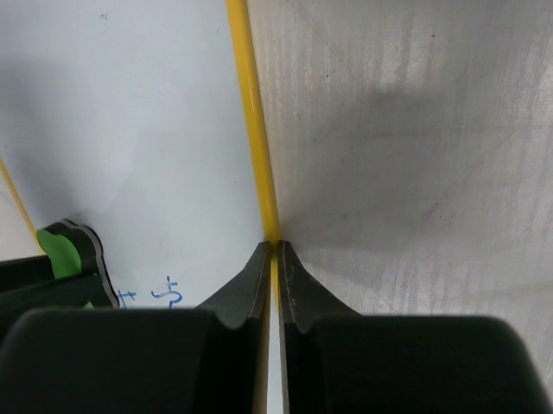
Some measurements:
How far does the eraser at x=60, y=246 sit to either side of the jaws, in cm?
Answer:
13.4 centimeters to the left
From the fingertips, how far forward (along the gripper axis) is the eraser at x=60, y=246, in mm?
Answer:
34 millimeters
